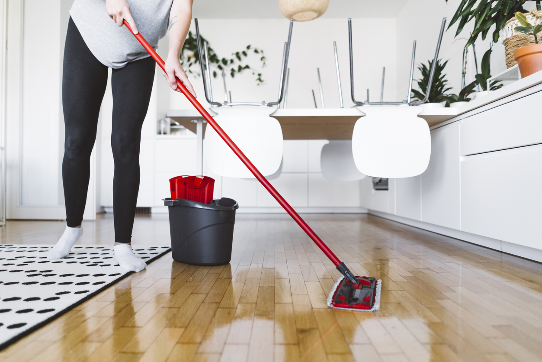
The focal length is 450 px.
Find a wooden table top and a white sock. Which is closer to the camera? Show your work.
Wooden table top: pixel (312, 120), depth ~ 260.3 cm
White sock: pixel (65, 243), depth ~ 202.9 cm
Comparison: 202.9 < 260.3
Closer to the camera: white sock
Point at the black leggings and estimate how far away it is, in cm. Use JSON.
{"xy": [85, 128], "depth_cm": 192.5}
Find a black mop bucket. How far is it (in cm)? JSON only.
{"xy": [201, 231], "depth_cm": 193.4}
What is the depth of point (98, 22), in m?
1.86
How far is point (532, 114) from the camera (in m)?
1.94
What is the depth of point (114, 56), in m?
1.86
